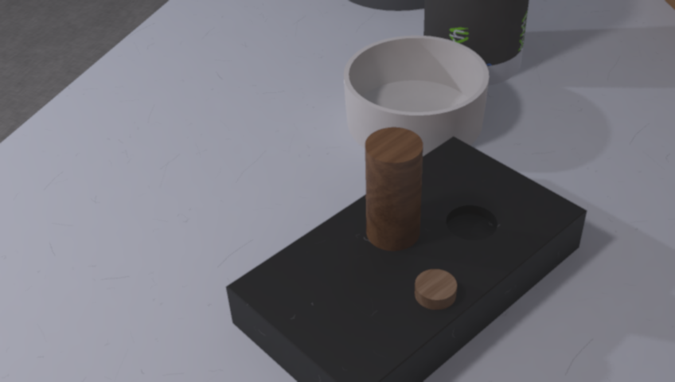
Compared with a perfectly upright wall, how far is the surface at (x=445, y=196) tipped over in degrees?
90 degrees

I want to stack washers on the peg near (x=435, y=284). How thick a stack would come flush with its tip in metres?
0.006 m

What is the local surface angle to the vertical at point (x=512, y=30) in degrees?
0 degrees

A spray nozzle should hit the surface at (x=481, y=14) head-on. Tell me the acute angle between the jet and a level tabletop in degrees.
0 degrees

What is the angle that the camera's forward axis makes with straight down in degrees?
49 degrees

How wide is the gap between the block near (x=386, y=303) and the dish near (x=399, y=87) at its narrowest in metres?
0.011 m

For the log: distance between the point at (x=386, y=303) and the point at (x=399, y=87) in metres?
0.203 m

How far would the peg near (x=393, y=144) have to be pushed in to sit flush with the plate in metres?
0.053 m

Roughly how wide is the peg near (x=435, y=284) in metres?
0.018 m

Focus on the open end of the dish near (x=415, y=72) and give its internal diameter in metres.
0.079 m

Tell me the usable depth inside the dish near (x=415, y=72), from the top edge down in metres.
0.031 m

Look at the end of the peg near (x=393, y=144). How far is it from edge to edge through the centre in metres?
0.026 m

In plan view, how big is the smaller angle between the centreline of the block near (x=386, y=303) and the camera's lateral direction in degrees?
43 degrees

